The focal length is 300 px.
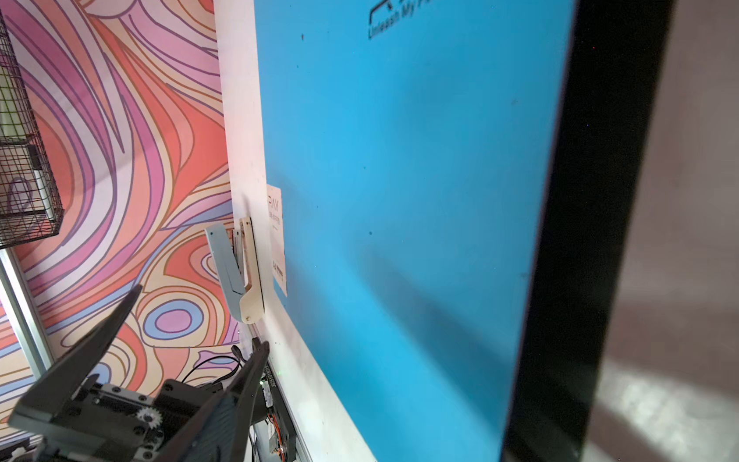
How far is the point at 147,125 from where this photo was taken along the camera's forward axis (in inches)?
20.13

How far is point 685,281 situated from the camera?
0.072 m

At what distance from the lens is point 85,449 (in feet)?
0.544

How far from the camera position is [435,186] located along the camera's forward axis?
91 millimetres

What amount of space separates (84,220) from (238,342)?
42.7cm

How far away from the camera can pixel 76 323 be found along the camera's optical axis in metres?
0.531

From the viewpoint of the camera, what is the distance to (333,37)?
0.423ft

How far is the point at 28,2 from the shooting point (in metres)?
0.392

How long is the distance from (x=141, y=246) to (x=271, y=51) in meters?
0.559

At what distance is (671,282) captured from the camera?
7.4 cm

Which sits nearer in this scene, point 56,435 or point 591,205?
point 591,205

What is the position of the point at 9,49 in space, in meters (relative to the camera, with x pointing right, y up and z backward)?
(-0.487, 0.232, -0.355)

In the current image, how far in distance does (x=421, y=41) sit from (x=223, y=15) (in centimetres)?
46.6

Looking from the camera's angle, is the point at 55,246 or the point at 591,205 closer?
the point at 591,205

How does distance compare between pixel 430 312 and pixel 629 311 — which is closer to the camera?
pixel 629 311

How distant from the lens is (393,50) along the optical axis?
0.322 feet

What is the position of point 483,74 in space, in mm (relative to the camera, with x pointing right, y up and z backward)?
(27, 35, -75)

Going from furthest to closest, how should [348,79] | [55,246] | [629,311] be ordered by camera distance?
[55,246] → [348,79] → [629,311]

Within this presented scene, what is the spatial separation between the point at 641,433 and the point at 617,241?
47mm

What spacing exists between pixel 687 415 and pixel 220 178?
0.676m

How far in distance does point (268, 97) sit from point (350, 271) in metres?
0.153

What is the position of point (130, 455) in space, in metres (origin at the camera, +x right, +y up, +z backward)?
(-0.159, -0.140, -0.177)

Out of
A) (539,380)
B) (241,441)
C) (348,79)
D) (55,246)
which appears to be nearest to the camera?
(539,380)
